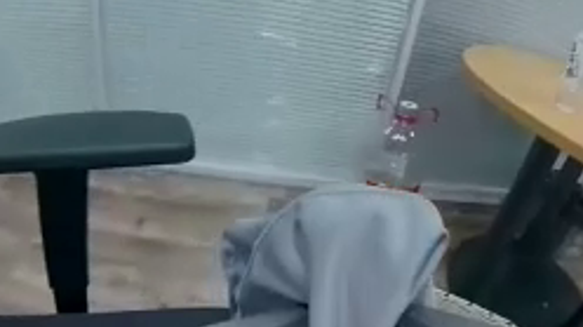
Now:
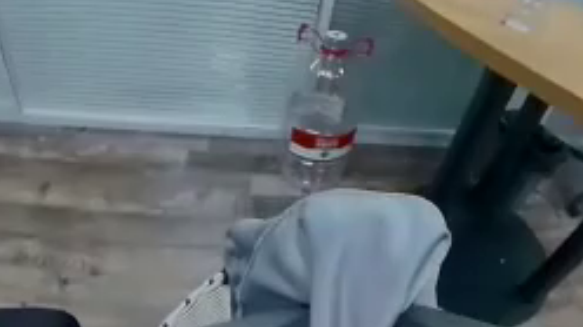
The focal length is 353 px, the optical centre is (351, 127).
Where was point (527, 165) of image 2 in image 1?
[567, 219]
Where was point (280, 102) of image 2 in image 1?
[352, 158]
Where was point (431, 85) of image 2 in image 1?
[481, 147]
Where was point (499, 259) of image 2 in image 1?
[542, 303]
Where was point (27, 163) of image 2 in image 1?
[121, 198]
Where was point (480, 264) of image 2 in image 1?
[524, 307]
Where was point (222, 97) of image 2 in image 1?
[300, 152]
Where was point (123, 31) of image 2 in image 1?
[221, 90]
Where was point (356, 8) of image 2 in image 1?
[421, 80]
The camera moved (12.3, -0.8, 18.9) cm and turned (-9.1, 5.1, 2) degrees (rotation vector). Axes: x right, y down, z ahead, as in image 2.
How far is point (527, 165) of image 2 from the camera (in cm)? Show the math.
In image 1: (567, 219)
Lens distortion: too large to triangulate
Depth ≈ 116.6 cm
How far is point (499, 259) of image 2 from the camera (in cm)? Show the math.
In image 1: (542, 303)
Lens distortion: too large to triangulate
Depth ≈ 107.3 cm
